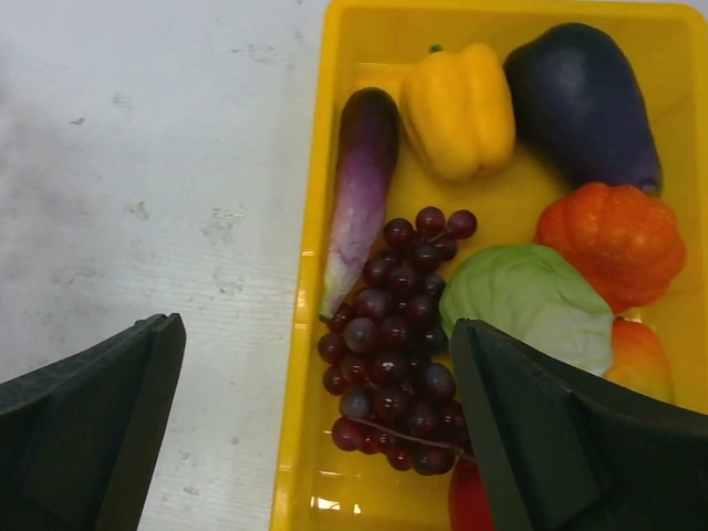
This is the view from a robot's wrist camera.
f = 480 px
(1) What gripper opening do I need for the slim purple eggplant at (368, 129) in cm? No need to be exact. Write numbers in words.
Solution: three centimetres
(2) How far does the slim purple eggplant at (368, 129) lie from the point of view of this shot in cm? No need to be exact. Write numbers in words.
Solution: thirty-two centimetres
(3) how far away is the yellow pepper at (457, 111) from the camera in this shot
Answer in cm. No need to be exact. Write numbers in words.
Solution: thirty centimetres
